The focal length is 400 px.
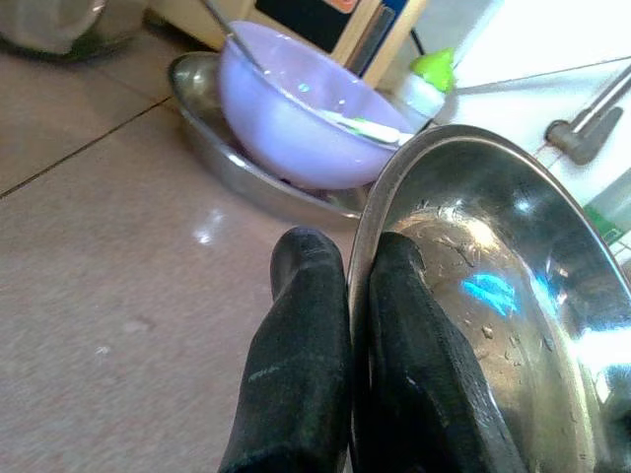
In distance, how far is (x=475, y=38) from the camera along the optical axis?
0.464 metres

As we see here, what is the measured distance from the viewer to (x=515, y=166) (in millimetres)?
164

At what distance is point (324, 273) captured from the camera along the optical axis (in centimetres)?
7.7

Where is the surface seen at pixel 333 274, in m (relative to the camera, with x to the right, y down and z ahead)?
(0.003, 0.007, 0.078)

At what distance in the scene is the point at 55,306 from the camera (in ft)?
0.449

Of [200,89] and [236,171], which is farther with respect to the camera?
[200,89]

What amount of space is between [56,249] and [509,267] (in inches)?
7.62

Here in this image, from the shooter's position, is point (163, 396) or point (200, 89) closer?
point (163, 396)

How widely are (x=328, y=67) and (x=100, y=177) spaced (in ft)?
0.654

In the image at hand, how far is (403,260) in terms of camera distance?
0.085 m

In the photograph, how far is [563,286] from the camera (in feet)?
0.614

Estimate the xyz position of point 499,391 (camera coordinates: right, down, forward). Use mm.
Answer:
(69, 59, 149)

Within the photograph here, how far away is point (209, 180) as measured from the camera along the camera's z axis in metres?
0.234

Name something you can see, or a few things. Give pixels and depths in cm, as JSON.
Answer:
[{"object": "bowl", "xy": [492, 297], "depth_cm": 17.4}]

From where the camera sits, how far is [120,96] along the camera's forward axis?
0.826 ft

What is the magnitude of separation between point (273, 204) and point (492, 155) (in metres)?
0.121

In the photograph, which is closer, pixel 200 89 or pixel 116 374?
pixel 116 374

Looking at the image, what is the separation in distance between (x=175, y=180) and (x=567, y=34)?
1.572ft
